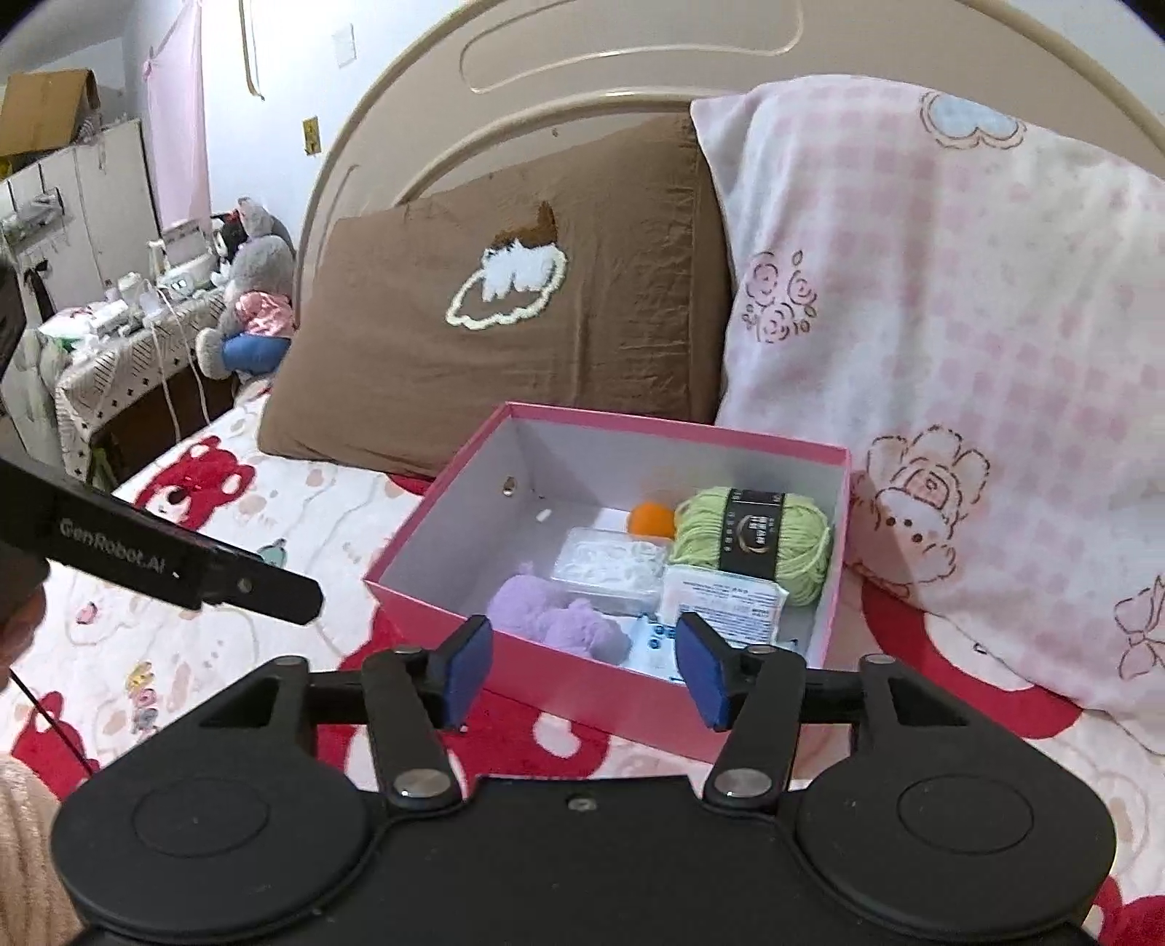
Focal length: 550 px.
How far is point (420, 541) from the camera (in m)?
0.38
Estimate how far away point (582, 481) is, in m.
0.48
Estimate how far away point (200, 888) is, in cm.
3.3
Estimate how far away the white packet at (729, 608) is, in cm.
37.6
